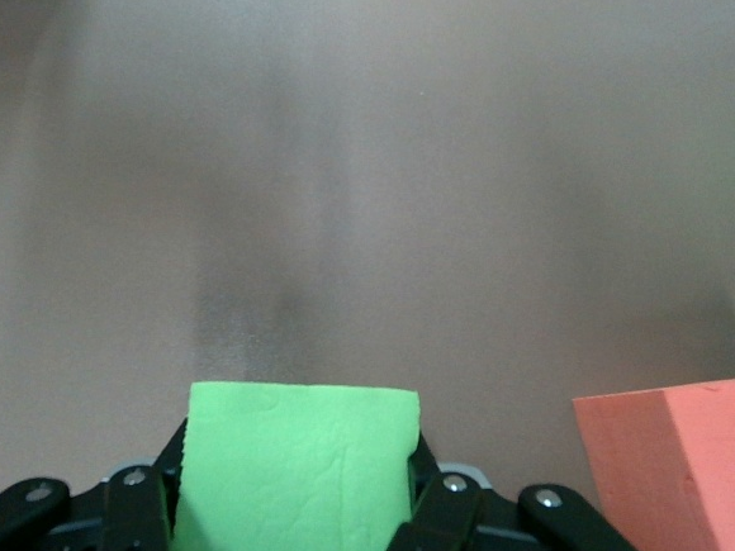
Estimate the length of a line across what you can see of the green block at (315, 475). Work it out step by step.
Actual span: about 5.5 cm
Endpoints: (183, 471), (407, 479)
Span in the image = sqrt((407 - 183)^2 + (479 - 471)^2) = 224 px
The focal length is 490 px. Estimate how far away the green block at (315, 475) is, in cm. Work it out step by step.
Depth = focal length * actual span / span in the image = 490 * 5.5 / 224 = 12.0 cm
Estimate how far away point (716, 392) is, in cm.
14.3
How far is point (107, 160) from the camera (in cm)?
23.5
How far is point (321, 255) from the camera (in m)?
0.220
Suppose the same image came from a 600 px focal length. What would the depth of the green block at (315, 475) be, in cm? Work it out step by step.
Depth = focal length * actual span / span in the image = 600 * 5.5 / 224 = 14.7 cm
